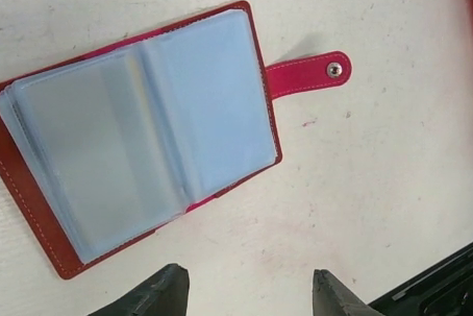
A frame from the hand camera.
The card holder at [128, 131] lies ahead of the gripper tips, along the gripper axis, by 10.9 cm.
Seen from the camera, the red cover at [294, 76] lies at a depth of 28.7 cm.
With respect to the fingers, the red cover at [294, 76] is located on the right.
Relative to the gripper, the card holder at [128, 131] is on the left.
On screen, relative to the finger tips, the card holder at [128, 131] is higher.
